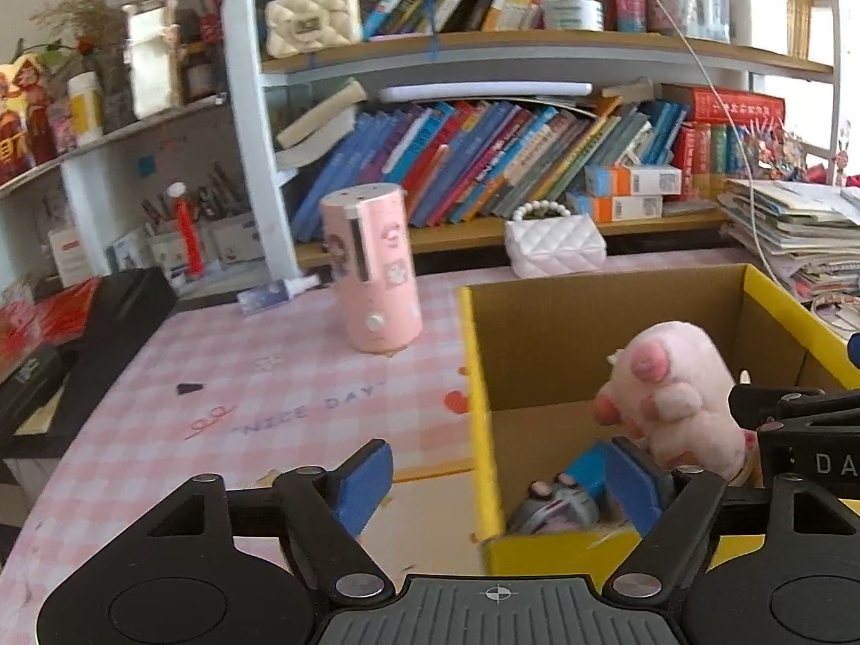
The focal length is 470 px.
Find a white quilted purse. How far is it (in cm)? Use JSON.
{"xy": [554, 245], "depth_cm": 59.7}
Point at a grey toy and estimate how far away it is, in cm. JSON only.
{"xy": [559, 507], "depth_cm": 24.6}
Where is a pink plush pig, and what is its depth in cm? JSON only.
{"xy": [673, 403], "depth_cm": 24.6}
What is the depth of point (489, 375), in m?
0.374
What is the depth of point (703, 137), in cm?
72.1
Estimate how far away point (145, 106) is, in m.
0.419
